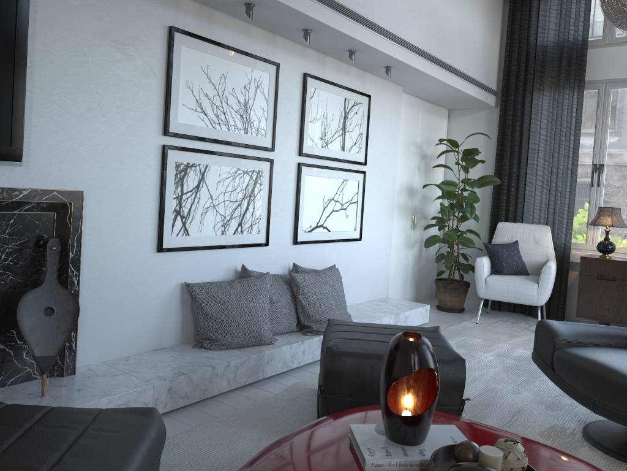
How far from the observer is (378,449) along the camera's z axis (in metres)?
1.37

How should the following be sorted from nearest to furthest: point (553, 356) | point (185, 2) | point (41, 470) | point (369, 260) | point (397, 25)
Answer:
point (41, 470) < point (553, 356) < point (185, 2) < point (397, 25) < point (369, 260)

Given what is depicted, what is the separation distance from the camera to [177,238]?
271cm

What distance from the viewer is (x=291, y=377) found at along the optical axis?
2848mm

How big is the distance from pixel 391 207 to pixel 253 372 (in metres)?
2.17

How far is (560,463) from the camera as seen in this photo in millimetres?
1433

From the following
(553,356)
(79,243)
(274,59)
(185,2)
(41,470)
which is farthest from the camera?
(274,59)

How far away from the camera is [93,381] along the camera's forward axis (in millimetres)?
2205

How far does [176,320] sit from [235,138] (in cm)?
102

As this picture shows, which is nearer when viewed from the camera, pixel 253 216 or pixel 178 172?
pixel 178 172

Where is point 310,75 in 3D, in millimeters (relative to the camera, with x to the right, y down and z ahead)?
(-18, -877, 3454)

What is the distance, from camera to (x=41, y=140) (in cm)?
216

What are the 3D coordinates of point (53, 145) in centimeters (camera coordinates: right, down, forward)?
(-105, -28, 220)

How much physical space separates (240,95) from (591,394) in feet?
7.21

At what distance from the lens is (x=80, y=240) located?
2241mm

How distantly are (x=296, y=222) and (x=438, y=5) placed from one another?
1972 millimetres

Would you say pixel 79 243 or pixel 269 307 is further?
pixel 269 307

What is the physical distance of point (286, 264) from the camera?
343cm

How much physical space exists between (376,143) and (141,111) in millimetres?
2119

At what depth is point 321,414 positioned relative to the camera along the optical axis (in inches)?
83.6

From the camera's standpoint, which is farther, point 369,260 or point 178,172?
point 369,260

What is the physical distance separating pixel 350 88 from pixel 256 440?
250 cm

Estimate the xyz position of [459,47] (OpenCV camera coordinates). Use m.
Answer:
(1.17, -1.33, 4.36)
